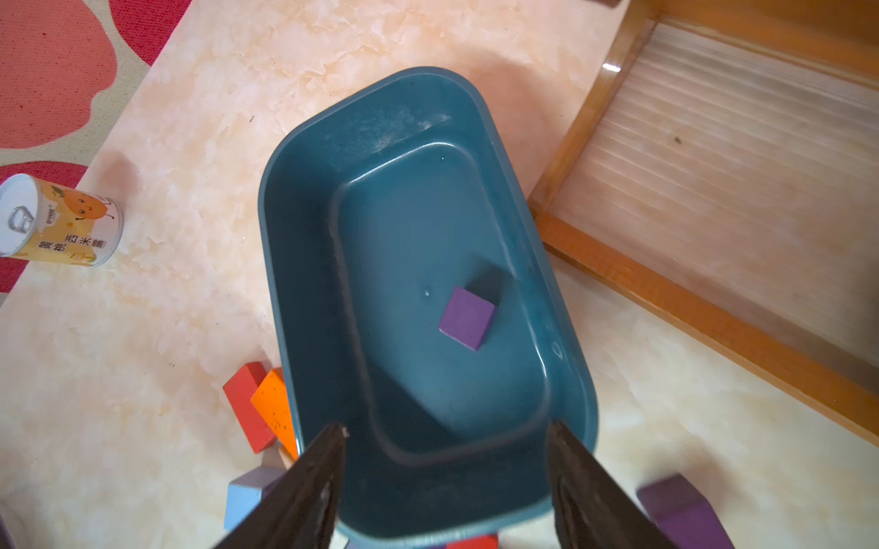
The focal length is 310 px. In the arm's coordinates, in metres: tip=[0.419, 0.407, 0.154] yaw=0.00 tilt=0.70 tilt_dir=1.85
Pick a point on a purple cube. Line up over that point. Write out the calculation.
Purple cube: at (468, 313)
Where the gripper would land: (483, 382)
Offset right in the picture ≈ -0.006 m
Offset up in the picture ≈ 0.042 m
Picture right, in the arm's axes = (cos(yaw), sin(yaw)) = (cos(0.00), sin(0.00)) = (1.000, 0.000)
Picture up, in the arm's axes = (-sin(yaw), cos(yaw)) = (0.000, 1.000)
Move = offset right · picture right + offset up · picture up = -0.006 · (1.000, 0.000) + 0.042 · (0.000, 1.000) = (-0.006, 0.042) m
Goal = tip + move = (0.419, 0.407) + (-0.006, 0.042) = (0.413, 0.449) m
Length of the move = √((-0.006)² + 0.042²) = 0.042 m
Lined up before the move (within 0.02 m)? 0.042 ≥ 0.02, so no
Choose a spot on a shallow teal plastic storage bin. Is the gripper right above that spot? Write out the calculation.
Shallow teal plastic storage bin: at (395, 218)
Where the gripper would land: (483, 382)
Offset right in the picture ≈ -0.069 m
Offset up in the picture ≈ 0.117 m
Picture right, in the arm's axes = (cos(yaw), sin(yaw)) = (cos(0.00), sin(0.00)) = (1.000, 0.000)
Picture up, in the arm's axes = (-sin(yaw), cos(yaw)) = (0.000, 1.000)
Move = offset right · picture right + offset up · picture up = -0.069 · (1.000, 0.000) + 0.117 · (0.000, 1.000) = (-0.069, 0.117) m
Goal = tip + move = (0.419, 0.407) + (-0.069, 0.117) = (0.350, 0.524) m
Length of the move = √((-0.069)² + 0.117²) = 0.136 m
Lined up (within 0.02 m)? 0.136 ≥ 0.02, so no
